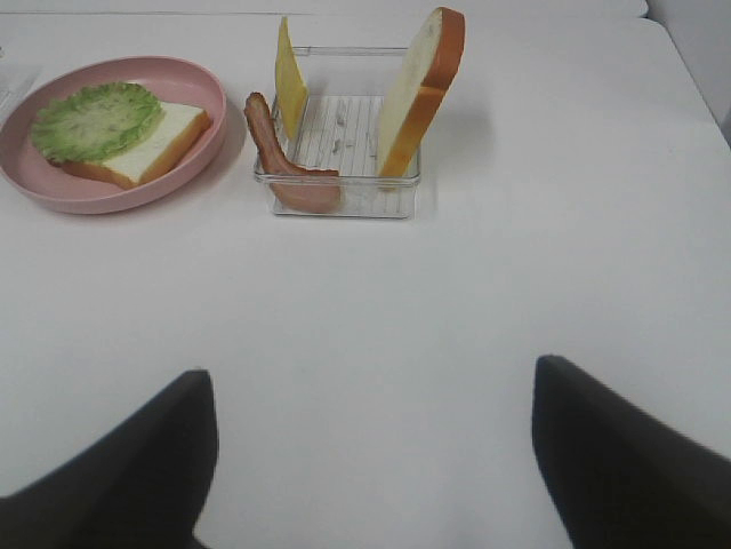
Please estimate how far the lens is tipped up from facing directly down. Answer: 37°
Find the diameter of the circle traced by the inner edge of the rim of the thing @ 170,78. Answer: 19.6cm
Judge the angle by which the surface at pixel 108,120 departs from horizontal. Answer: 2°
